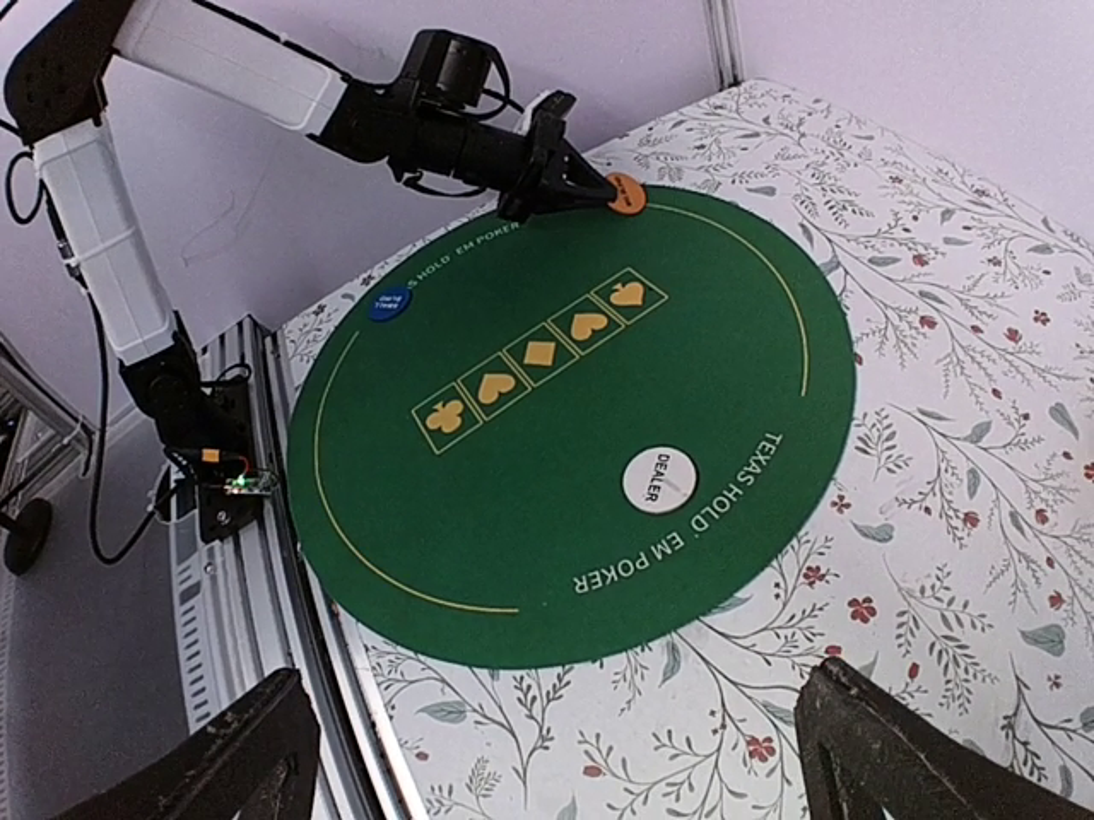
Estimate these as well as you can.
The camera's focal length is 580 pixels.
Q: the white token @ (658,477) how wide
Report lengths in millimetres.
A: Looks like 48 mm.
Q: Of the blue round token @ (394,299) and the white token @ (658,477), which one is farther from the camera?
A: The blue round token, it's more distant.
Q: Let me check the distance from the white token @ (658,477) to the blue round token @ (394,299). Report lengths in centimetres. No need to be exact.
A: Roughly 34 cm in a straight line.
